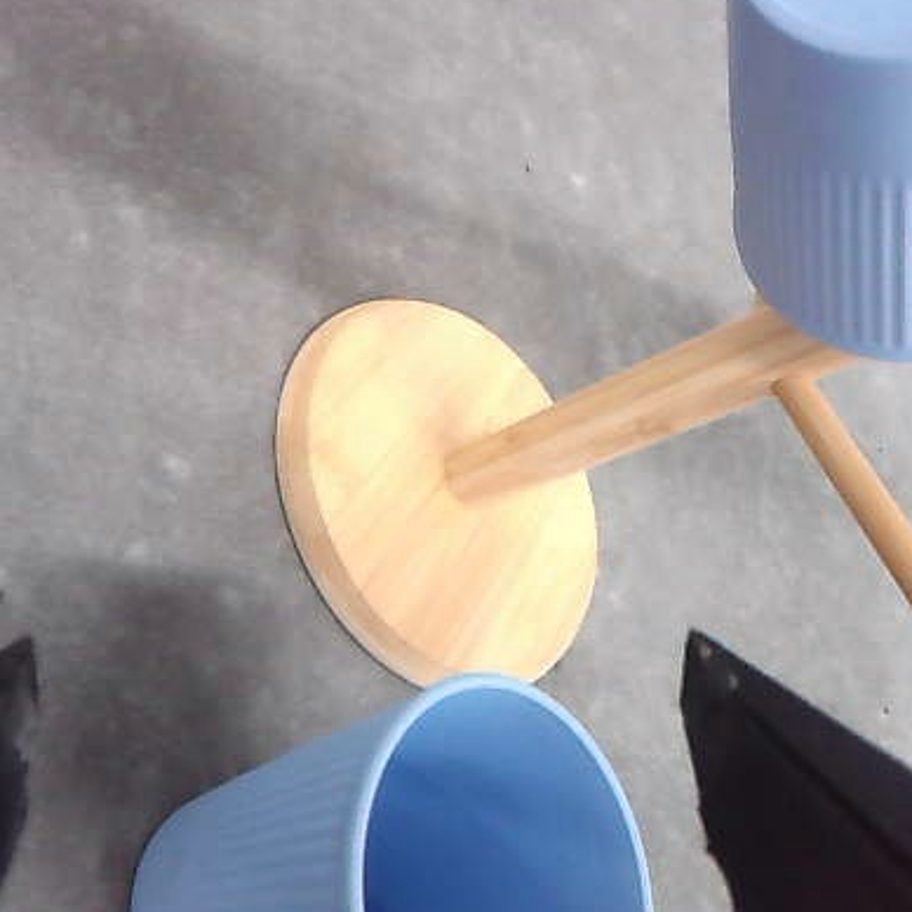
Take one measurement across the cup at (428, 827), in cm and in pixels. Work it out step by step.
Actual size ≈ 11.8 cm
Edge pixels: (163, 827), (635, 827)
Size in the image = 635 - 163 = 472 px
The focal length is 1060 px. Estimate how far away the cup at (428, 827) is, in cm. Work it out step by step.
Distance from the camera = focal length * actual size / size in the image = 1060 * 11.8 / 472 = 26.5 cm
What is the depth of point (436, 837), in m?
0.28
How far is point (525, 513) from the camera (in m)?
0.41
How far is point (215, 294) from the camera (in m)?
0.37
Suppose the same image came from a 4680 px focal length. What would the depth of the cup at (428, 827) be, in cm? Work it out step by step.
Distance from the camera = focal length * actual size / size in the image = 4680 * 11.8 / 472 = 117.0 cm
